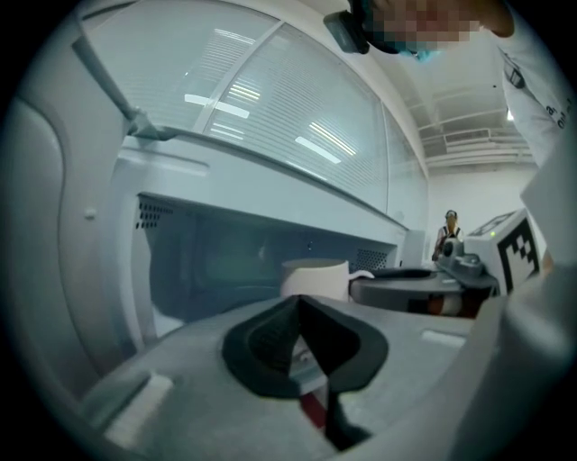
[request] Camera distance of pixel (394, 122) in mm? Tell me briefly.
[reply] About 1125 millimetres from the camera.
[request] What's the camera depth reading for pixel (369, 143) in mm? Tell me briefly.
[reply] That's 788 millimetres.
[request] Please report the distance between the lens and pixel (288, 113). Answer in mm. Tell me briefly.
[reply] Somewhere near 463 millimetres.
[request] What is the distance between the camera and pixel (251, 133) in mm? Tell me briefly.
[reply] The depth is 396 millimetres.
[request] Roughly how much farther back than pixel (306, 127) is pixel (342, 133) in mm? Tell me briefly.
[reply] by 124 millimetres
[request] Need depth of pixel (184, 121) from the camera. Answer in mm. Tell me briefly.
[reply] Estimated at 267 millimetres.
